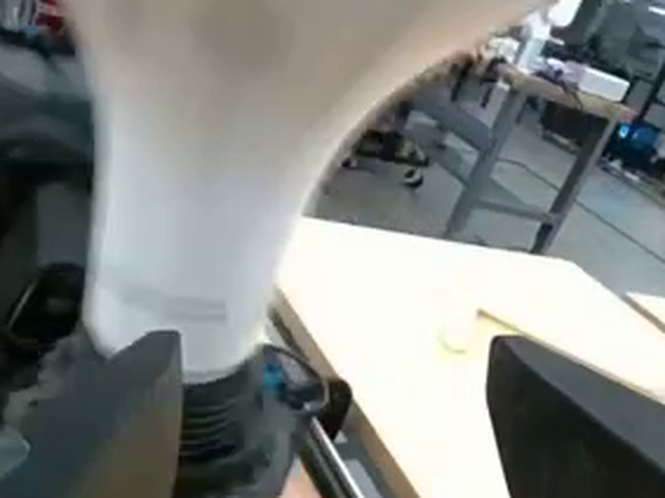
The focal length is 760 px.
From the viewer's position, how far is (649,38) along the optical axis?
521.9cm

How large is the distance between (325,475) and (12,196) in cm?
46.0

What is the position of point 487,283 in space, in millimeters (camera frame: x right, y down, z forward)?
(232, 51, 1181)

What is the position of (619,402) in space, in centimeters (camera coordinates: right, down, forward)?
(3.0, 1.6, 8.4)

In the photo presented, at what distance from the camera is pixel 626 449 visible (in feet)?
0.246

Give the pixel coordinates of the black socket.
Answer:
(219, 416)

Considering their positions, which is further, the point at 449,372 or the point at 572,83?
the point at 572,83

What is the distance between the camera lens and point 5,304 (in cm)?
23.8

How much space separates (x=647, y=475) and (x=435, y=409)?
76.0 cm

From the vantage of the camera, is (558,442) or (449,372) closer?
(558,442)

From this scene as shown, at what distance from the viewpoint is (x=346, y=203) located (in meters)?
3.410

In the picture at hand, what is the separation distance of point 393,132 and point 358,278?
110.26 inches

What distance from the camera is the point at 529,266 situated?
1.321 metres

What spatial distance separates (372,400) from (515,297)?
18.18 inches

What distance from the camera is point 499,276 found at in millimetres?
1230

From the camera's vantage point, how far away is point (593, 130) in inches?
140.91

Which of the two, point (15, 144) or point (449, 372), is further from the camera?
point (449, 372)

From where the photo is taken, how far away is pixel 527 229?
3752 millimetres
